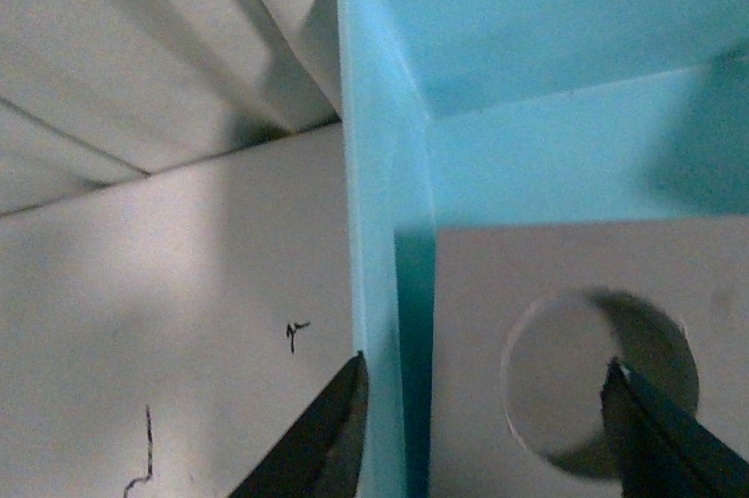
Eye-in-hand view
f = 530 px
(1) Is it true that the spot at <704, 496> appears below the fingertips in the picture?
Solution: yes
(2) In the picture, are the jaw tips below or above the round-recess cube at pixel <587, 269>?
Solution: below
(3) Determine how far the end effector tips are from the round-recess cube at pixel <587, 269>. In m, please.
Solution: 0.063 metres
